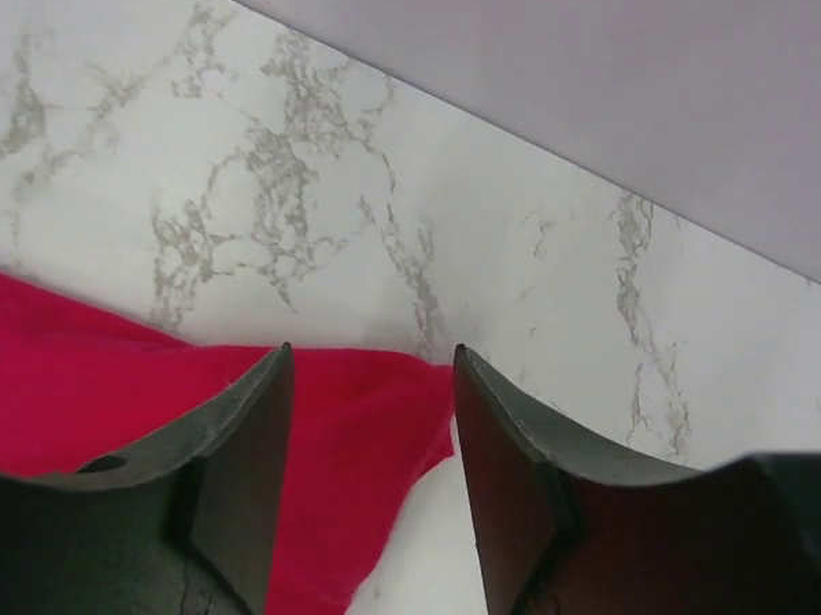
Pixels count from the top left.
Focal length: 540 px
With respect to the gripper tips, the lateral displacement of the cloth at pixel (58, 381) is 0.11 metres to the left.
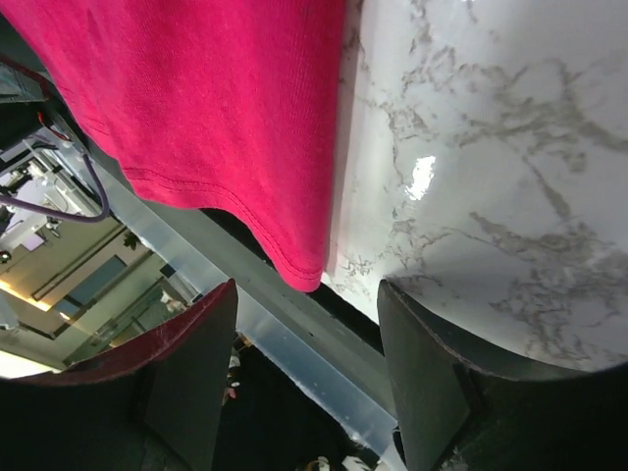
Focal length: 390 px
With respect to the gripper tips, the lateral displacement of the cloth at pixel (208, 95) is 0.03 metres to the left.
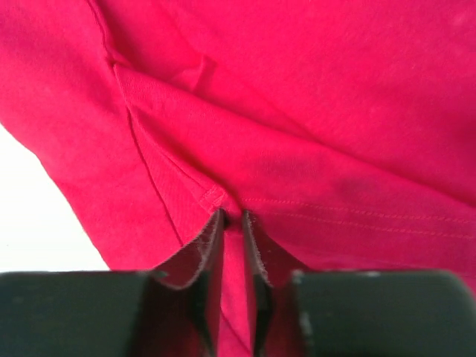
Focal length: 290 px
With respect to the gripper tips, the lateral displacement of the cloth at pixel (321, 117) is 0.04 metres to the right.
